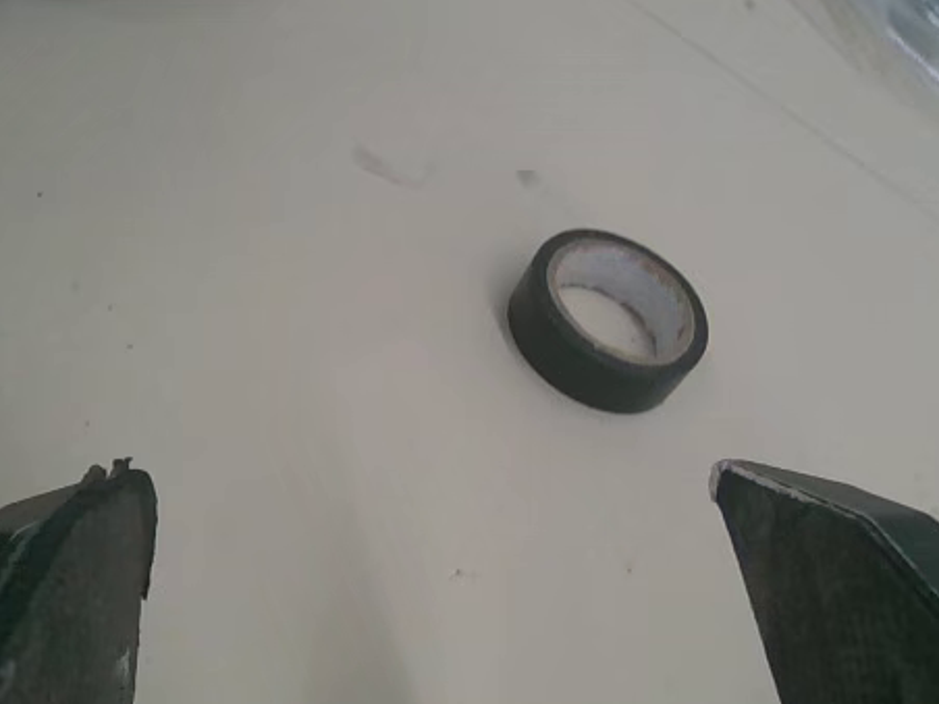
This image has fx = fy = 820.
* **the black tape roll @ column 615, row 381 width across:** 0.05 metres
* **camera range to the black tape roll @ column 615, row 381:** 0.19 metres
